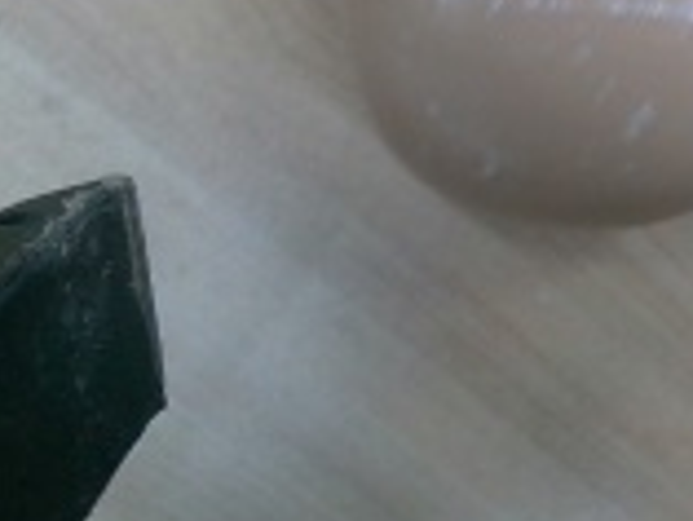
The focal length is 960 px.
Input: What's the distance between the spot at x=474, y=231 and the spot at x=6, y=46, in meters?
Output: Roughly 0.067 m.
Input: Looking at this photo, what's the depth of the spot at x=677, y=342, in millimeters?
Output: Estimated at 134 mm.
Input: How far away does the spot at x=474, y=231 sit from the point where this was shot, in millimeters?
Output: Close to 134 mm.
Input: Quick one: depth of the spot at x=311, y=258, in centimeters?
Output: Approximately 14.0 cm.
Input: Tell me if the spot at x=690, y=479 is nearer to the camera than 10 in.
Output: yes
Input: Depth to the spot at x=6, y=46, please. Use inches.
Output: It's roughly 5.4 in from the lens.
